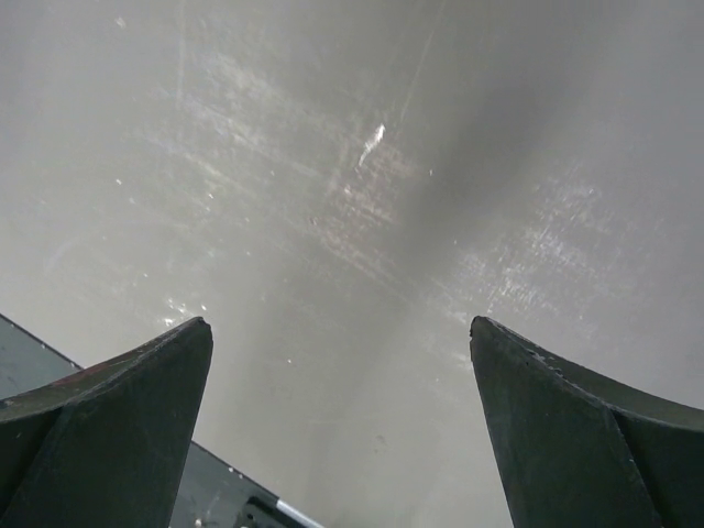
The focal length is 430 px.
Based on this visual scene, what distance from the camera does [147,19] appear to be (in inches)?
10.62

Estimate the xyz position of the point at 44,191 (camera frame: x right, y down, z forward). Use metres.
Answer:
(-0.246, -0.061, 0.340)

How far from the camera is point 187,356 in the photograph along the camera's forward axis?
125 millimetres

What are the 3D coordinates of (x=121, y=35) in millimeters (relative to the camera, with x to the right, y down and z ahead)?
(-151, -152, 279)

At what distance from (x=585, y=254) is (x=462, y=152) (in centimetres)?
8.9

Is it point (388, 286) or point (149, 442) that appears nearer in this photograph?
point (149, 442)

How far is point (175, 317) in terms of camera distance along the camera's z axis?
0.340 m

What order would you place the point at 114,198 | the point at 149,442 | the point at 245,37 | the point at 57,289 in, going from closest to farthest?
the point at 149,442
the point at 245,37
the point at 114,198
the point at 57,289

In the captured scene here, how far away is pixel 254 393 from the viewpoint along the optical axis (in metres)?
0.340

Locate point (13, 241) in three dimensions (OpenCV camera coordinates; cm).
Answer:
(-29.3, -2.3, 36.9)

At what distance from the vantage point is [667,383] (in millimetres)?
245

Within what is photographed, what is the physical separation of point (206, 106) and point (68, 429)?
0.813 ft

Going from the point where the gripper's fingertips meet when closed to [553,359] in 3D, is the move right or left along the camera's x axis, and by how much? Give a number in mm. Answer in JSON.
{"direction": "right", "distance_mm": 54}

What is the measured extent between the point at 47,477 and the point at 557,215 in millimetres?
240

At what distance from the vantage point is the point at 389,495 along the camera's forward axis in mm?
332

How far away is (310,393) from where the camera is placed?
32.3 centimetres

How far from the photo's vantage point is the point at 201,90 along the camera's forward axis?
0.898 feet

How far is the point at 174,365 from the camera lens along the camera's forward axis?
4.53 inches

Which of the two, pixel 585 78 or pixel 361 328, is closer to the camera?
pixel 585 78

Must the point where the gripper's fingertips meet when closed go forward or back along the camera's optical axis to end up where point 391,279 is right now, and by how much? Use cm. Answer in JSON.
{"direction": "forward", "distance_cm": 12.7}

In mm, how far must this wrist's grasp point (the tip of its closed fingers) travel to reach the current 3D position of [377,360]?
156

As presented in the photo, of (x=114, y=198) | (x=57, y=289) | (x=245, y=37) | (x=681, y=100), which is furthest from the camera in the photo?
(x=57, y=289)

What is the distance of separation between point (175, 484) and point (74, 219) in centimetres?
29.8

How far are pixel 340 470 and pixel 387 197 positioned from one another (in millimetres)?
219

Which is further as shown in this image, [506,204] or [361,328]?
[361,328]

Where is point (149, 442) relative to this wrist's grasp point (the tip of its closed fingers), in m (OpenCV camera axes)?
(-0.044, 0.021, -0.048)

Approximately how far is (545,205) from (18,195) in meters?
0.398
